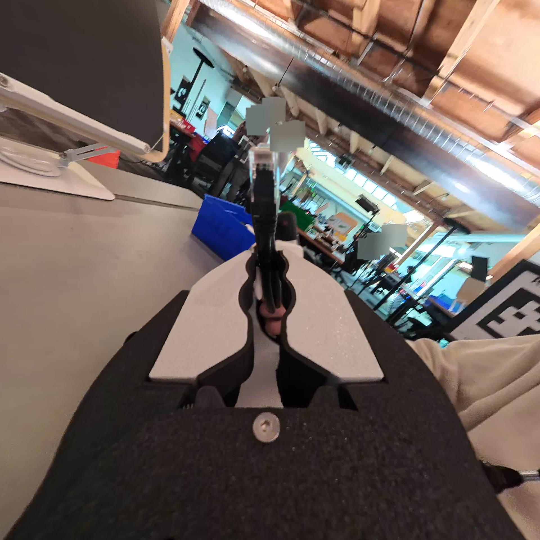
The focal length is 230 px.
### Range to the surface at <203, 23>? Reply in plain English.
From the viewpoint of this photo, the surface at <203, 23> is 14.5 feet away.

### How much farther off is the surface at <361, 1> than the surface at <365, 323>? Reply in plain English.
The extra depth of the surface at <361, 1> over the surface at <365, 323> is 8.4 feet.

### Report the depth value at the surface at <141, 303>. Reply in plain English.
The depth of the surface at <141, 303> is 0.9 feet.

### In three-dimensional space, how far apart are the surface at <471, 297> and the surface at <345, 31>? Reply in plain English.
Going straight from the surface at <471, 297> to the surface at <345, 31> covers 13.7 feet.

### Quick one: the surface at <90, 174> or the surface at <345, 31>, which is farther out from the camera? Reply in plain English.
Comparing the surface at <345, 31> with the surface at <90, 174>, the object at greater depth is the surface at <345, 31>.

